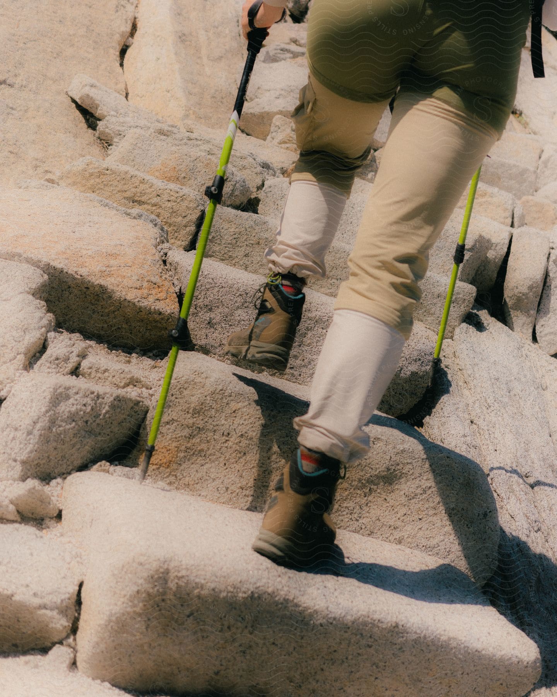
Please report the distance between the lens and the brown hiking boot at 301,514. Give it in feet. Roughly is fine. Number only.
4
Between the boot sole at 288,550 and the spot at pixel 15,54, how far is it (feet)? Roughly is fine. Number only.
6
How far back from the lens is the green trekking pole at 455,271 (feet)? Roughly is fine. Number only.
7
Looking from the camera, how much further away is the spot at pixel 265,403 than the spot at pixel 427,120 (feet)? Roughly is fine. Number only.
1
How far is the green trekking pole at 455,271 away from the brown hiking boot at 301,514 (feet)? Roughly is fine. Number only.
3
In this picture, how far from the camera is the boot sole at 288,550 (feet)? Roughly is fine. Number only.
4
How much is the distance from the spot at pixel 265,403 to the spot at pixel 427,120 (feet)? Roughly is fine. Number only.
2
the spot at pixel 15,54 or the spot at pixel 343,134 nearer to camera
spot at pixel 343,134
